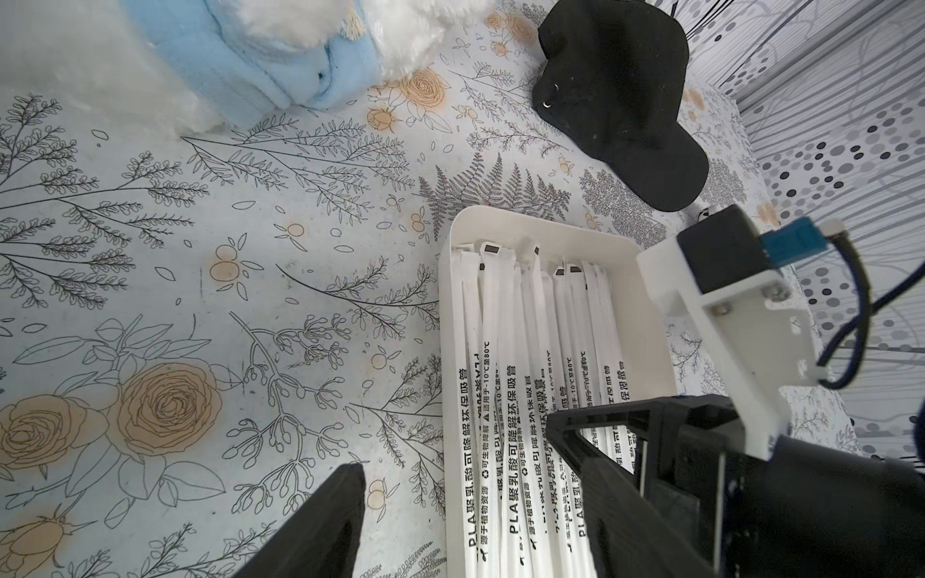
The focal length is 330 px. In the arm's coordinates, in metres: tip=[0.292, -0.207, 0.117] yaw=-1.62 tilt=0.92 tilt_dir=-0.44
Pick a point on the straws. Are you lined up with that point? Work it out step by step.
Straws: pixel (506, 350)
Where the gripper would land if it went straight down: (383, 449)
Gap right in the image ≈ 0.077 m
Gap up in the image ≈ 0.058 m
Image right, in the arm's axes = (cos(yaw), sin(yaw)) = (cos(-1.62), sin(-1.62)) = (-0.049, -0.999)
Image up, in the arm's axes = (-sin(yaw), cos(yaw)) = (0.999, -0.049)
Move = gap right × image right + gap up × image up = 0.077 × (-0.049, -0.999) + 0.058 × (0.999, -0.049) = (0.054, -0.080) m
Target = tip + move = (0.292, -0.207) + (0.054, -0.080) = (0.346, -0.287) m
Length of the move = √(0.054² + (-0.080)²) = 0.097 m
Lined up (within 0.02 m)? 0.097 ≥ 0.02, so no
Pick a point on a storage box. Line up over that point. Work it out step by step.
Storage box: pixel (650, 325)
Where the gripper would land if it went straight down: (383, 449)
Gap right in the image ≈ 0.202 m
Gap up in the image ≈ 0.084 m
Image right, in the arm's axes = (cos(yaw), sin(yaw)) = (cos(-1.62), sin(-1.62)) = (-0.049, -0.999)
Image up, in the arm's axes = (-sin(yaw), cos(yaw)) = (0.999, -0.049)
Move = gap right × image right + gap up × image up = 0.202 × (-0.049, -0.999) + 0.084 × (0.999, -0.049) = (0.074, -0.206) m
Target = tip + move = (0.292, -0.207) + (0.074, -0.206) = (0.366, -0.413) m
Length of the move = √(0.074² + (-0.206)²) = 0.219 m
Already lined up (within 0.02 m)? 0.219 ≥ 0.02, so no
